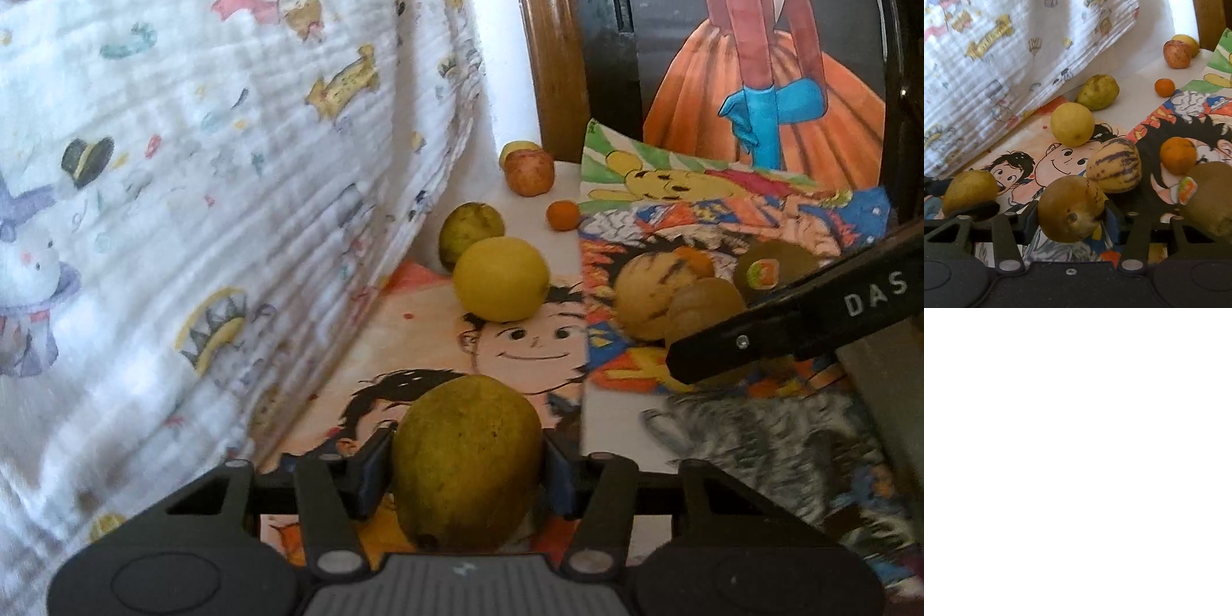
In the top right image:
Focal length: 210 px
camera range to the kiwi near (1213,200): 11.2 centimetres.
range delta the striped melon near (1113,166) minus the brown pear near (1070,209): 5.1 centimetres.
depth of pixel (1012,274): 5.0 centimetres.
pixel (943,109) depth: 21.8 centimetres.
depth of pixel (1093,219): 11.8 centimetres.
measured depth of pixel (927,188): 18.1 centimetres.
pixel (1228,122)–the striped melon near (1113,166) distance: 17.6 centimetres.
